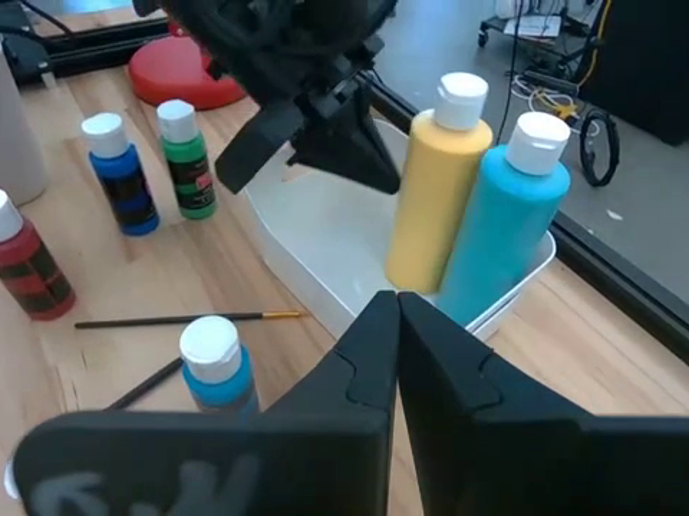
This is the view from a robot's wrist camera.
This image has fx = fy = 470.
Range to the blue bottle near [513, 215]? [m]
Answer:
0.254 meters
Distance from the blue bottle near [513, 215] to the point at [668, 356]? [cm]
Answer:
19.9 centimeters
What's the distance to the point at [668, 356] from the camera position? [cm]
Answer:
34.0 centimeters
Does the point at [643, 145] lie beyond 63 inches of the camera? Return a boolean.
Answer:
true
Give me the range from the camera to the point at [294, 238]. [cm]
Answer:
40.4 centimeters
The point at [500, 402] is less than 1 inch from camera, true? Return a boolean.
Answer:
false
